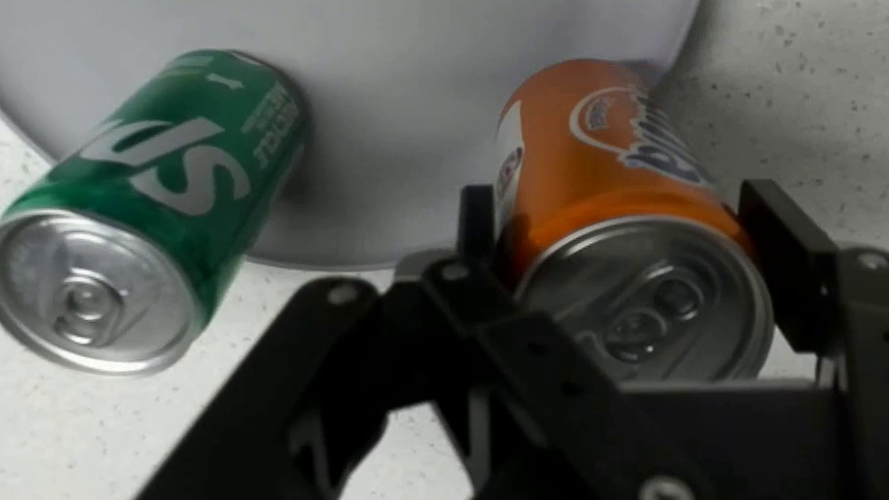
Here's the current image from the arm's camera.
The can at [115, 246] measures 5.1 cm across.
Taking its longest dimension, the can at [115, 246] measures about 10.9 cm.
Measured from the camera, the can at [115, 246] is 17.2 cm away.
